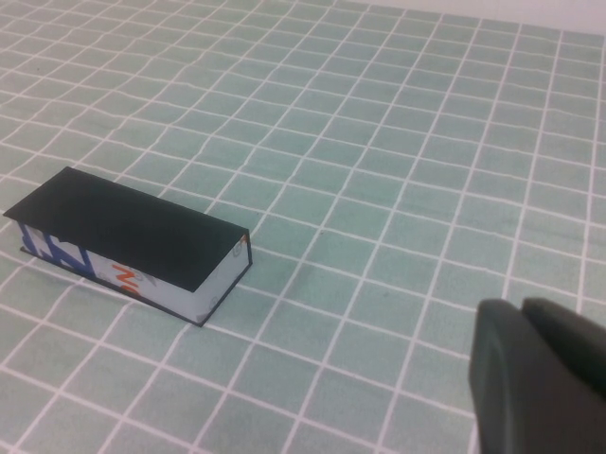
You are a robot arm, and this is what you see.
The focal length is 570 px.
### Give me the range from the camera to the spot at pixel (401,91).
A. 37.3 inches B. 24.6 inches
B. 24.6 inches

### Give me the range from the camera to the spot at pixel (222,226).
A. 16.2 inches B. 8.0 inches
A. 16.2 inches

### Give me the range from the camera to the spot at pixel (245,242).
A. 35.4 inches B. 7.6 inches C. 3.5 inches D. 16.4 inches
D. 16.4 inches

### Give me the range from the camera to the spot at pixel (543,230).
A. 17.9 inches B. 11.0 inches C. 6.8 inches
A. 17.9 inches

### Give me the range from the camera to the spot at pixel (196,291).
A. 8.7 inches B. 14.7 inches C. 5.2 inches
B. 14.7 inches

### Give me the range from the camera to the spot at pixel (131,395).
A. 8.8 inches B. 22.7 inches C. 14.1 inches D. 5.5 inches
C. 14.1 inches

